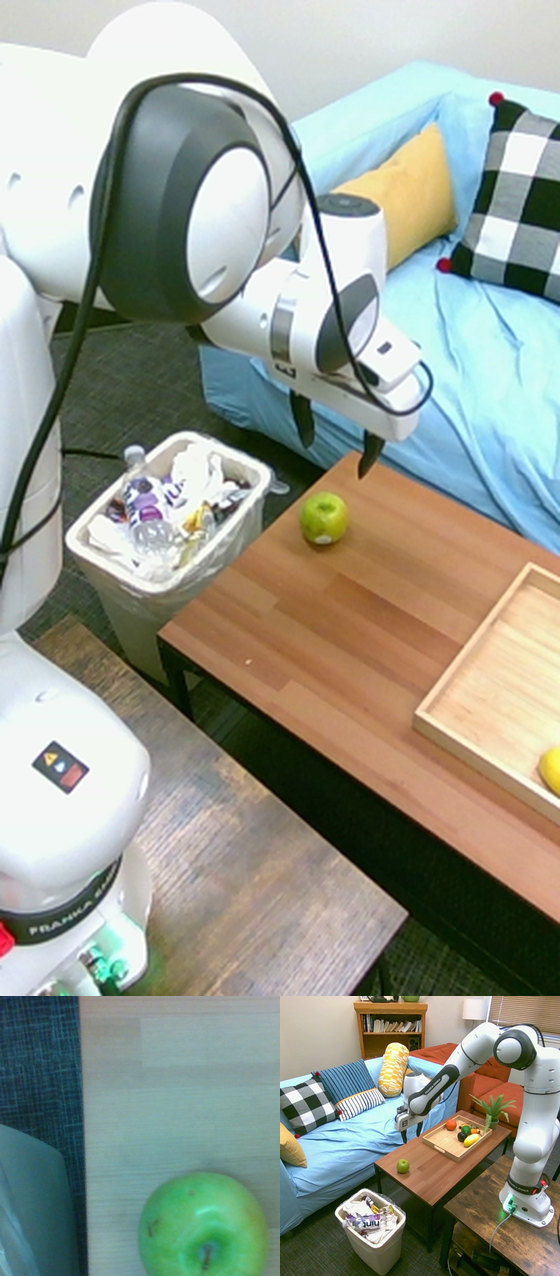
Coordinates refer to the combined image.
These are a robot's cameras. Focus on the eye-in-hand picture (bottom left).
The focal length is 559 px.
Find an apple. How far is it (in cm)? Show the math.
Position in the image: (202, 1237)
Edges: (139, 1239), (267, 1239)
Size in pixels = 267 − 139 = 128 px
Real size ≈ 6.6 cm
Depth = focal length × real size ÷ size in pixels = 559 × 6.6 ÷ 128 = 28.8 cm
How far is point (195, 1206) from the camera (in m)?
0.281
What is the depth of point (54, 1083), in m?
0.905
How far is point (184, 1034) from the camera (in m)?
0.335
